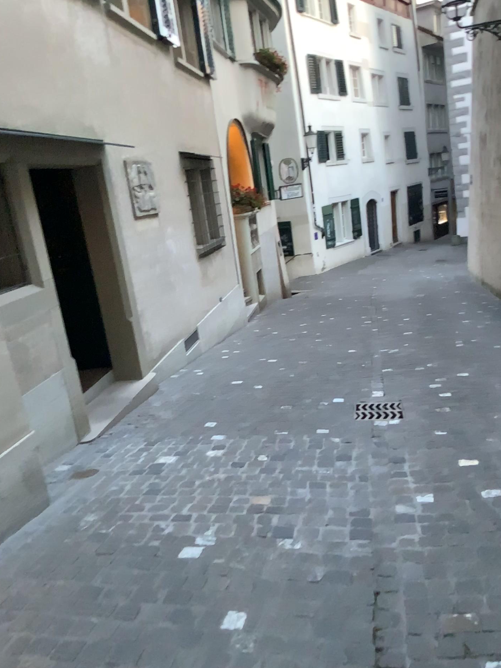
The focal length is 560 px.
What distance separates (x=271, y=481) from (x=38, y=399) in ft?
5.72

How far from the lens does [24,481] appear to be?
301 cm

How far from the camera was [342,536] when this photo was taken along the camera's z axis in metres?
2.59

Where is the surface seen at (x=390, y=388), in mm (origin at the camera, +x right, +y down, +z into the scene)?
(1224, 474, 4922)

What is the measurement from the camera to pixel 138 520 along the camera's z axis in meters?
2.89

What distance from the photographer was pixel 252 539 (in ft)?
8.60

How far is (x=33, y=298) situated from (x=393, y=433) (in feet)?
8.73

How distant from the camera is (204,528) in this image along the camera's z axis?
2.75 m

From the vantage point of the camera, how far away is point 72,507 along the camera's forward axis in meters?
3.11

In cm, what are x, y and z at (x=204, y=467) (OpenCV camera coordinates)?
(-29, 84, 356)

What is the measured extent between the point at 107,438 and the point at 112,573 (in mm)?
2024

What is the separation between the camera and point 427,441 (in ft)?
12.0

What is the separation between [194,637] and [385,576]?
0.79 m

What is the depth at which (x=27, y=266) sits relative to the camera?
398 cm

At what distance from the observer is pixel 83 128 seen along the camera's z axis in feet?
15.8

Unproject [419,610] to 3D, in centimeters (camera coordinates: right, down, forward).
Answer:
(61, 99, 203)

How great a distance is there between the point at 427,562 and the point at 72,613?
142cm

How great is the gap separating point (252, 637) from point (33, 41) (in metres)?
4.33
